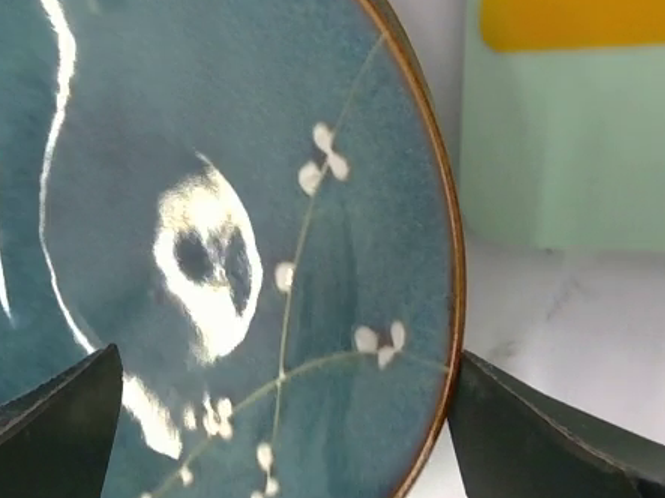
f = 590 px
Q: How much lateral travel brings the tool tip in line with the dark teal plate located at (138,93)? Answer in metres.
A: left 0.044 meters
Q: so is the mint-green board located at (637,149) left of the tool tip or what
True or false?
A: false
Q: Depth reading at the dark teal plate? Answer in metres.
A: 0.183 meters
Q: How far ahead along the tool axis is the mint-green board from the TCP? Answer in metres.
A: 0.030 meters
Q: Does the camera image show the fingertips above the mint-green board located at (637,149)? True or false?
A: false
